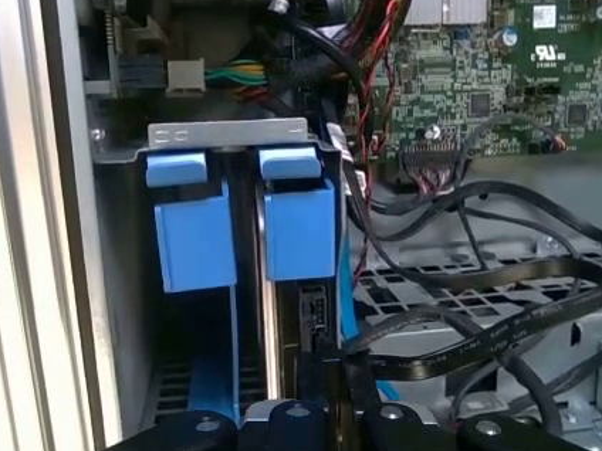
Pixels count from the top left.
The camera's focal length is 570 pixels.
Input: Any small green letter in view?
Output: nope
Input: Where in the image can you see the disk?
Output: <297, 309>
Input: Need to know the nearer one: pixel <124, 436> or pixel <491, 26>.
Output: pixel <124, 436>
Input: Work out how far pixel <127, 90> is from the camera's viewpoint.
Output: 16.4 centimeters
